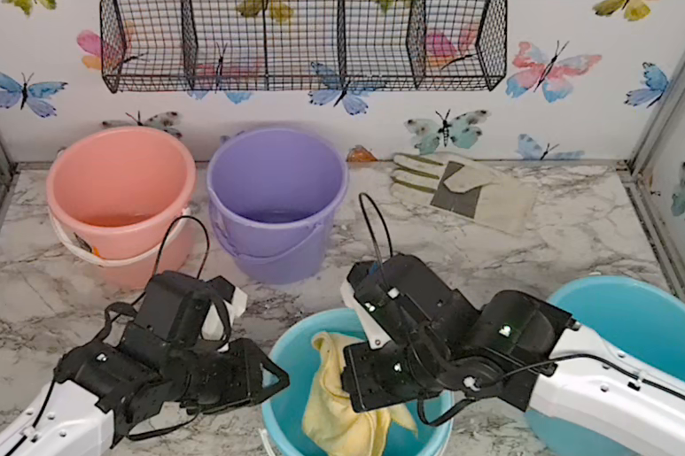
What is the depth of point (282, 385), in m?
0.762
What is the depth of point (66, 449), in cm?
51.3
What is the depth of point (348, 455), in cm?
72.8
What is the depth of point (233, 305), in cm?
75.9
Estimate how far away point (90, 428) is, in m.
0.533
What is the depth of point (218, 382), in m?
0.687
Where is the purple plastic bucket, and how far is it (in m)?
(276, 220), 0.916 m
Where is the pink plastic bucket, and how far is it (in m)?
(125, 195), 0.958 m
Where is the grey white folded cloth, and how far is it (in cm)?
(466, 184), 119.7 cm
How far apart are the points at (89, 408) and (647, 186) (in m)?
1.130
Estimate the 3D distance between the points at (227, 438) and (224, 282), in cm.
26.7
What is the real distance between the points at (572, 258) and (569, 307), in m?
0.302
